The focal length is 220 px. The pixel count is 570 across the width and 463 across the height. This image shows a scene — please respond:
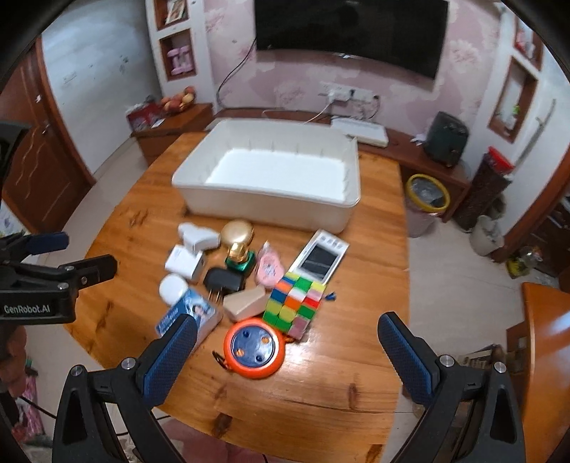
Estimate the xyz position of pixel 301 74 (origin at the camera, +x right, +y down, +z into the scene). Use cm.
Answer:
(8.4, -109.2, 103.2)

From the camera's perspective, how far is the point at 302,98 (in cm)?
118.0

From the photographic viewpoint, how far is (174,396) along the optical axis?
225 millimetres

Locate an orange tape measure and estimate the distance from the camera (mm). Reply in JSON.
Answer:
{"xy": [254, 347], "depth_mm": 239}

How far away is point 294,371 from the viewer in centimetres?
25.4

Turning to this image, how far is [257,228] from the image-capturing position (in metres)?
0.372

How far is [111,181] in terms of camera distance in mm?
1521

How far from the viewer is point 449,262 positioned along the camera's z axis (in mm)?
1068

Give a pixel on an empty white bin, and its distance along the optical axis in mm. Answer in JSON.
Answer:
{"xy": [277, 177], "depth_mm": 442}

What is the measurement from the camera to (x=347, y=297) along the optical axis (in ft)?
1.014

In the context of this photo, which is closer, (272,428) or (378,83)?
(272,428)

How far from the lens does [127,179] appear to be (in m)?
1.502

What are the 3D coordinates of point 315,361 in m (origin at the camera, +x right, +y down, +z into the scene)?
(0.036, 0.143, 0.261)

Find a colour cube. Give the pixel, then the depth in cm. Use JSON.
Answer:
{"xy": [294, 302], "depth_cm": 23.5}

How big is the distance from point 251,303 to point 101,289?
1.020 ft

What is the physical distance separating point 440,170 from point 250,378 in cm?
132.3

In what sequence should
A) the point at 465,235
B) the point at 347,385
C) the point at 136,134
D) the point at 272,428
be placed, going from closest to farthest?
the point at 272,428, the point at 347,385, the point at 136,134, the point at 465,235

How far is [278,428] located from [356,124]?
1370 millimetres

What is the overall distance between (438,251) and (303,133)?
1.135 metres

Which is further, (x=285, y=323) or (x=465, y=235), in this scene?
(x=465, y=235)

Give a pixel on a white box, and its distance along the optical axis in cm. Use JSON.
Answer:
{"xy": [360, 129], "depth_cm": 105.1}
